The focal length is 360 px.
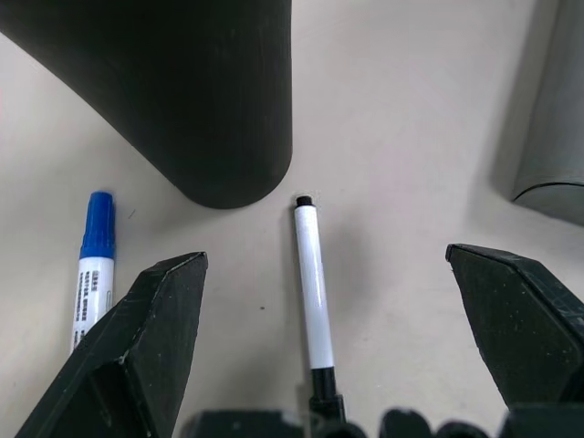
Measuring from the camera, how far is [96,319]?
13.2cm

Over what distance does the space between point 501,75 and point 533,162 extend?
62 mm

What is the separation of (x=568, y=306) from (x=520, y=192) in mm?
101

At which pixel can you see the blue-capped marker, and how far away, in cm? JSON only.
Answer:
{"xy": [94, 259], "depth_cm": 14.0}

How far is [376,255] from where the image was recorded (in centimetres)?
14.8

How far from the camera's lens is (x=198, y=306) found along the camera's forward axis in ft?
0.317

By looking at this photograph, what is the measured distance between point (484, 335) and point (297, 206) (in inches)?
3.48

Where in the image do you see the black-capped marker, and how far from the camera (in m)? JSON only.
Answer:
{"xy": [310, 284], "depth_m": 0.139}

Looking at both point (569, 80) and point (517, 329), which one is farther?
point (569, 80)

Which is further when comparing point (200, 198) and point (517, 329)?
point (200, 198)

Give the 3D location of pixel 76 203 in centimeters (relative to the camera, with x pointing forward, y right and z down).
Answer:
(16.9, -10.4, -0.9)

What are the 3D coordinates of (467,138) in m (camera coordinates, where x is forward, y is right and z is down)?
(0.169, 0.081, -0.040)

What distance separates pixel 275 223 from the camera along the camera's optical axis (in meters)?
0.155

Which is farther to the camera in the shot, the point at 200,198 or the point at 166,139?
the point at 200,198

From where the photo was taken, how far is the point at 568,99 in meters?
0.155

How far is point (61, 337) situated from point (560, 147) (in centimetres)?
21.8

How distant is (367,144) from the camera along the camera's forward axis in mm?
169

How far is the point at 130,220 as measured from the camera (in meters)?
0.160

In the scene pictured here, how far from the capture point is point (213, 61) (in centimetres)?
8.2
